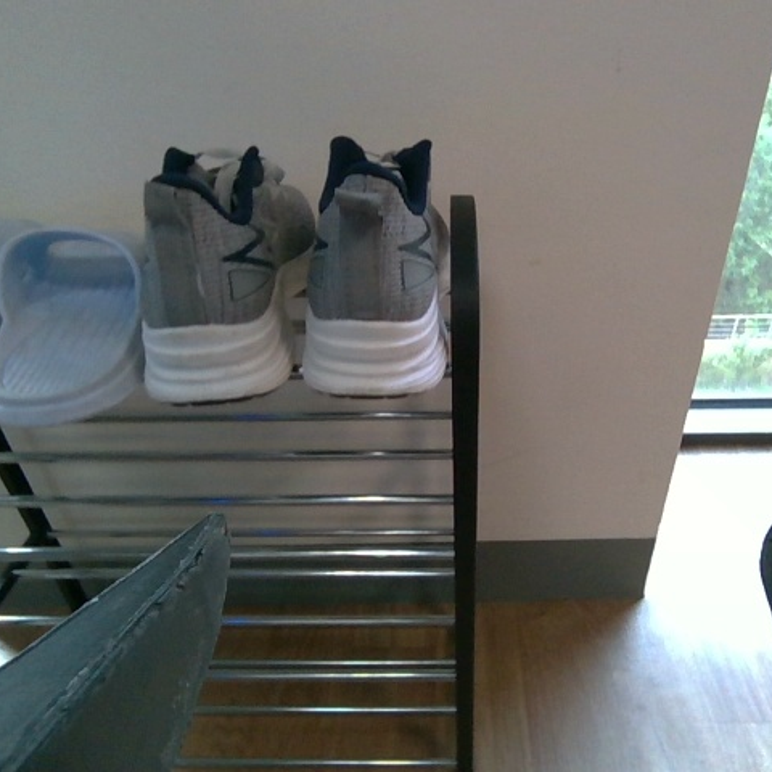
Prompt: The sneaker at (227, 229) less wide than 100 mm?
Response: yes

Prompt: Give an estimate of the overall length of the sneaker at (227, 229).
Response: approximately 120 mm

